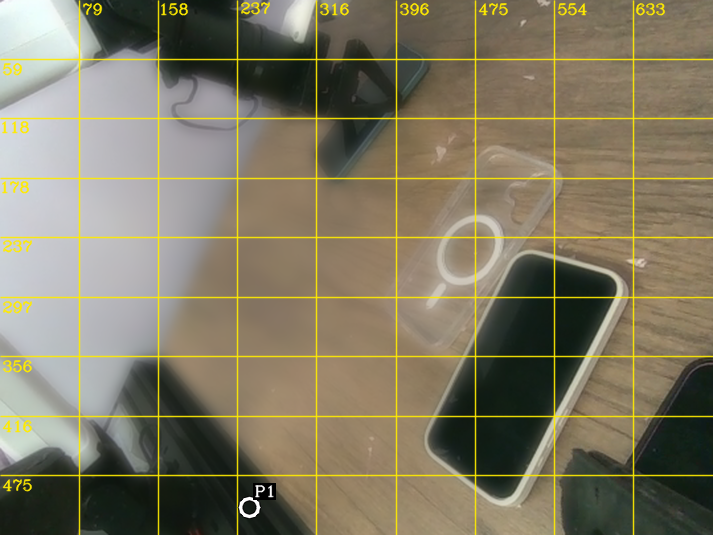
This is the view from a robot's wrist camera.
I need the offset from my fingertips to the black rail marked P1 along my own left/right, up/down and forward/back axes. Left 0.064 m, down 0.313 m and forward 0.280 m.
